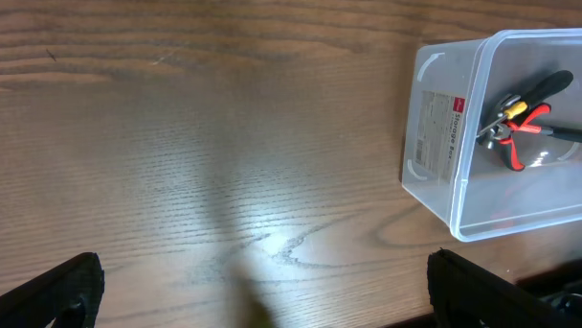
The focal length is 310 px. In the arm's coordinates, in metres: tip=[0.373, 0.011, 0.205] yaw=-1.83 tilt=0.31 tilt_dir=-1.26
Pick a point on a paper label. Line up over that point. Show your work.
Paper label: at (442, 108)
Going straight down, the gripper lands at: (217, 127)
Gap right in the picture ≈ 0.201 m
Gap up in the picture ≈ 0.021 m
Picture right, in the arm's axes = (cos(yaw), sin(yaw)) = (cos(-1.83), sin(-1.83)) = (-0.256, -0.967)
Picture up, in the arm's axes = (-sin(yaw), cos(yaw)) = (0.967, -0.256)
Move = gap right × picture right + gap up × picture up = 0.201 × (-0.256, -0.967) + 0.021 × (0.967, -0.256) = (-0.031, -0.200) m
New position = tip + move = (0.373, 0.011) + (-0.031, -0.200) = (0.342, -0.189) m
Distance to move = √((-0.031)² + (-0.200)²) = 0.202 m
Lined up already (within 0.02 m)? 0.202 ≥ 0.02, so no
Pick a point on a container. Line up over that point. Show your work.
Container: at (491, 201)
Going straight down, the gripper lands at: (217, 127)
Gap right in the picture ≈ 0.363 m
Gap up in the picture ≈ -0.117 m
Picture right, in the arm's axes = (cos(yaw), sin(yaw)) = (cos(-1.83), sin(-1.83)) = (-0.256, -0.967)
Picture up, in the arm's axes = (-sin(yaw), cos(yaw)) = (0.967, -0.256)
Move = gap right × picture right + gap up × picture up = 0.363 × (-0.256, -0.967) + (-0.117) × (0.967, -0.256) = (-0.206, -0.321) m
New position = tip + move = (0.373, 0.011) + (-0.206, -0.321) = (0.167, -0.310) m
Distance to move = √((-0.206)² + (-0.321)²) = 0.381 m
Lined up already (within 0.02 m)? 0.381 ≥ 0.02, so no
